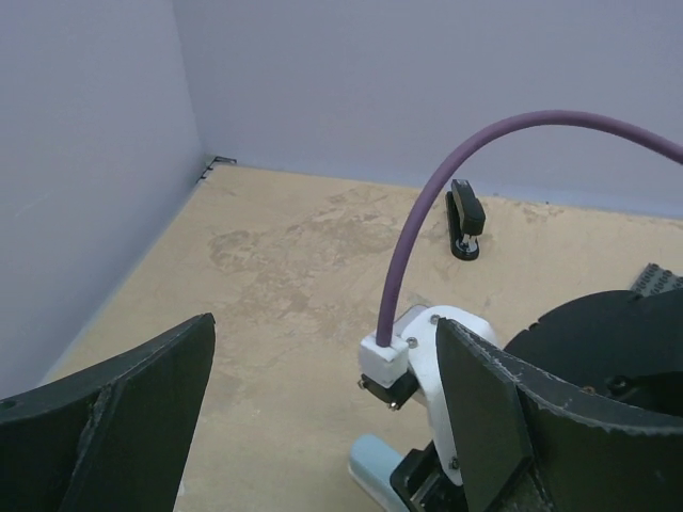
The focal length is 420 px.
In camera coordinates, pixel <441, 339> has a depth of 14.3 cm.
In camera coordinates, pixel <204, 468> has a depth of 34.5 cm.
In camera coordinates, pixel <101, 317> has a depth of 45.8 cm.
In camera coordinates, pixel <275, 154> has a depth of 72.1 cm.
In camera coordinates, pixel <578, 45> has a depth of 53.7 cm.
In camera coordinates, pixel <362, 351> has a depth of 20.4 cm.
